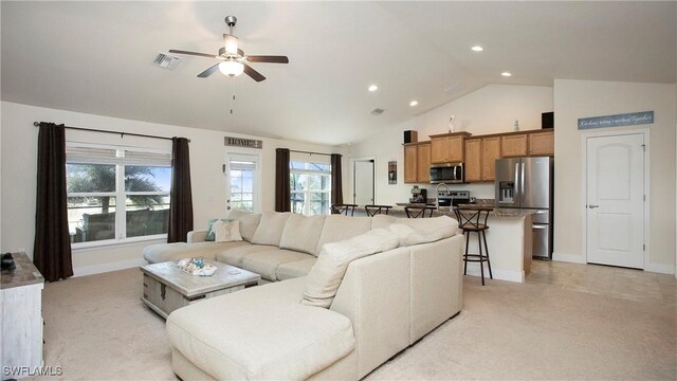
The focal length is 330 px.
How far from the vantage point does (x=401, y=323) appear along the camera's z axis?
2.36m

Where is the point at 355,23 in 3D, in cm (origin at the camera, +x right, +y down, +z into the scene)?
(20, -189, 380)

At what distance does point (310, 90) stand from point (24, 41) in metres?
3.35

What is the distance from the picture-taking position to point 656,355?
7.93 feet

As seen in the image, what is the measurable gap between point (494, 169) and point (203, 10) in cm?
533

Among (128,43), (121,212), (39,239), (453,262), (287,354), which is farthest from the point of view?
(121,212)

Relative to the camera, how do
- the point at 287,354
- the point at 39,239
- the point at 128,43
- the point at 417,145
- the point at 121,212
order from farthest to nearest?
1. the point at 417,145
2. the point at 121,212
3. the point at 39,239
4. the point at 128,43
5. the point at 287,354

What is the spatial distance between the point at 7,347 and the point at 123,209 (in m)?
3.37

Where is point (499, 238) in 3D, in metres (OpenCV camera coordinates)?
(2.08, 0.62, 4.32)

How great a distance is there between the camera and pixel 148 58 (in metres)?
3.86

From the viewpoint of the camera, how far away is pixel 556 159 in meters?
5.53

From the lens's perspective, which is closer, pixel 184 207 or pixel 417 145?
pixel 184 207

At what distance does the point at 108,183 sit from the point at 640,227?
7.95 meters

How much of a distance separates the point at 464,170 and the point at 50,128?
6769 mm

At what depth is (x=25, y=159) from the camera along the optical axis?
4.38 meters

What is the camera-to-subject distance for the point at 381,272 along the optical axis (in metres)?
2.16

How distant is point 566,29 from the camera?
11.4ft

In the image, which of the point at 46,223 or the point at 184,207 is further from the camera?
the point at 184,207

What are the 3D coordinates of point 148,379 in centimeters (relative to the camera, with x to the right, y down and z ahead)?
(-123, 123, 218)

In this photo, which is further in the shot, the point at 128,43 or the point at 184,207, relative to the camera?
the point at 184,207

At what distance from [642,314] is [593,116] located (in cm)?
327

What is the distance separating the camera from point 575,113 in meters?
5.34

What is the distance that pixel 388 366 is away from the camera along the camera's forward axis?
2.26m
